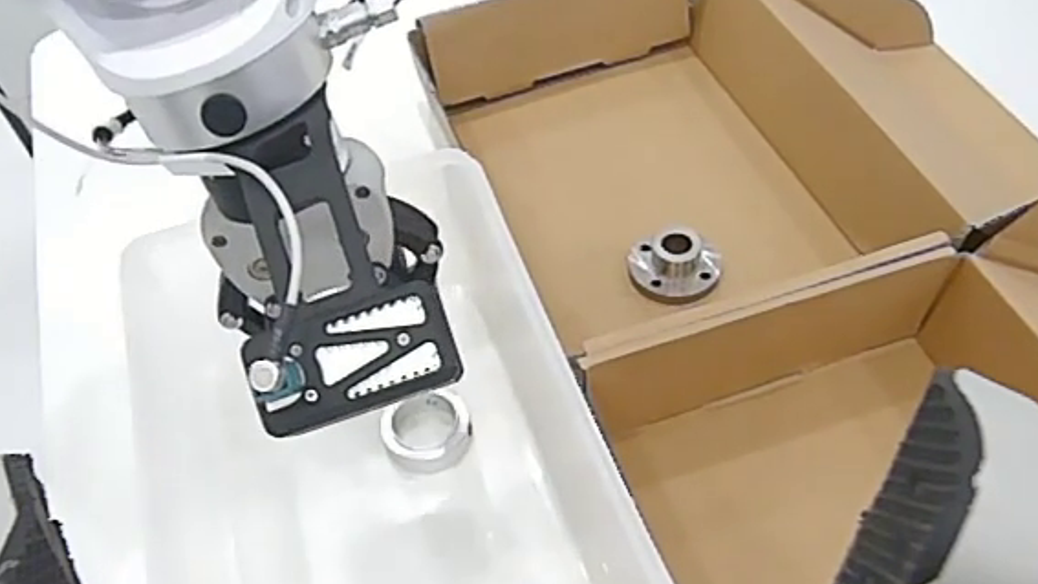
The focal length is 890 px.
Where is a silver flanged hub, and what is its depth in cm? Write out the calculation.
Pixel: (676, 260)
Endpoints: (628, 262), (720, 262)
Span in pixels = 720 - 628 = 92 px
Actual span: about 5.6 cm
Depth = focal length * actual span / span in pixels = 890 * 5.6 / 92 = 54.2 cm
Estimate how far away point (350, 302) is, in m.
0.29
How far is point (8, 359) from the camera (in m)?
1.38
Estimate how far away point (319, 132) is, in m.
0.30
